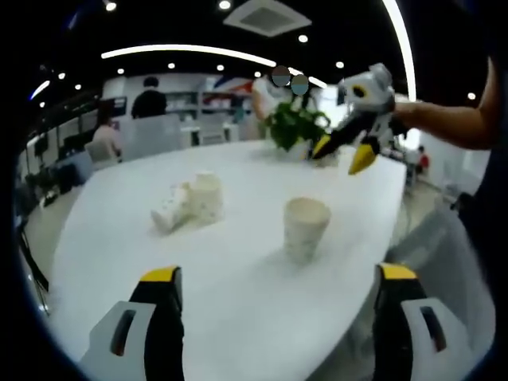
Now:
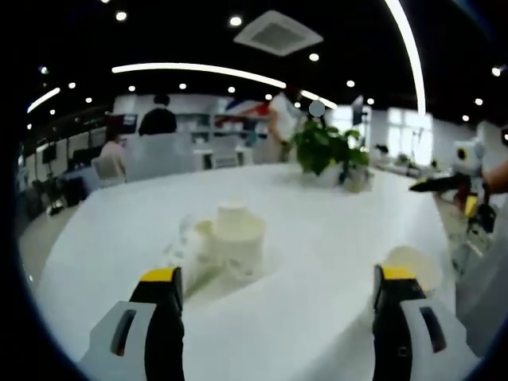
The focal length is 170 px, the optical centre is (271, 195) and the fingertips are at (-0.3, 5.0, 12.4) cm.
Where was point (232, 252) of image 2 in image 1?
[202, 199]
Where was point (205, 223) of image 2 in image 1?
[186, 183]
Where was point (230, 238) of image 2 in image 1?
[201, 189]
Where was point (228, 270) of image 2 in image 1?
[200, 215]
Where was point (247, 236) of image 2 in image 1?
[211, 188]
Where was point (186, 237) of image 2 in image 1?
[174, 191]
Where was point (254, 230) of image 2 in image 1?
[216, 185]
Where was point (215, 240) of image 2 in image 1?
[192, 192]
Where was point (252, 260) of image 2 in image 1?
[214, 204]
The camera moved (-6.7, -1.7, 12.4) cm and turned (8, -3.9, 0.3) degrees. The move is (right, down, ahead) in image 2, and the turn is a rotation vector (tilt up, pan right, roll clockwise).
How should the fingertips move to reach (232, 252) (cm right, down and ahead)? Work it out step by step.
Match in image 1: (202, 199)
Lens distortion: too large to triangulate
Estimated depth ~ 19.2 cm
Right of the camera ~ -4.7 cm
Down from the camera ~ 6.7 cm
From the fingertips = (right, down, depth) - fingertips = (-4.7, 6.7, 19.2) - (-0.3, 5.0, 12.4) = (-4.4, 1.7, 6.8) cm
Would the fingertips close on that exact spot? no
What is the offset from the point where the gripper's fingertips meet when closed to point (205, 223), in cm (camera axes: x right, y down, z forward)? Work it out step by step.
Match in image 1: (186, 183)
Lens distortion: too large to triangulate
Estimated depth ~ 23.6 cm
Right of the camera ~ -9.7 cm
Down from the camera ~ 4.1 cm
From the fingertips = (right, down, depth) - fingertips = (-9.7, 4.1, 23.6) - (-0.3, 5.0, 12.4) = (-9.4, -0.9, 11.2) cm
Would the fingertips close on that exact spot? no
